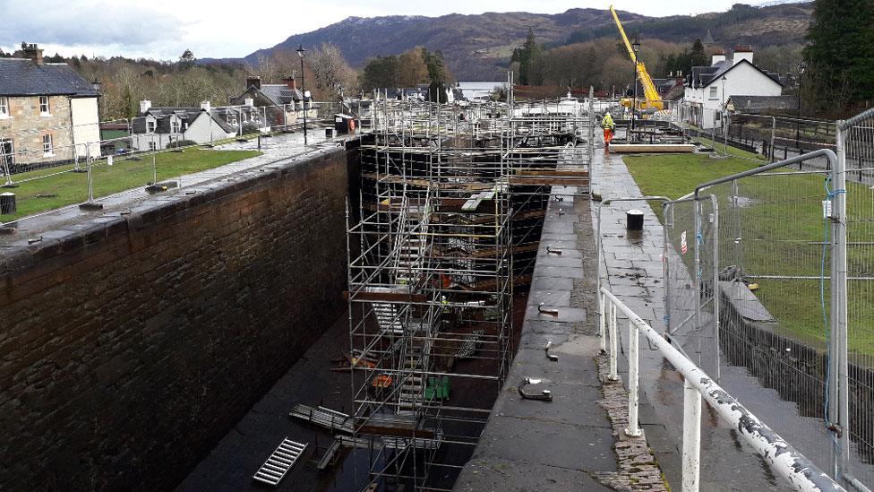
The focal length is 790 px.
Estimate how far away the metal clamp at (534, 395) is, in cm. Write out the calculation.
Edge pixels: (517, 388), (551, 392)
True span ≈ 26.9 cm
Span in the image = √((551 - 517)² + (392 - 388)²) = 34 px
Distance from the camera = focal length · true span / span in the image = 790 · 26.9 / 34 = 625.0 cm
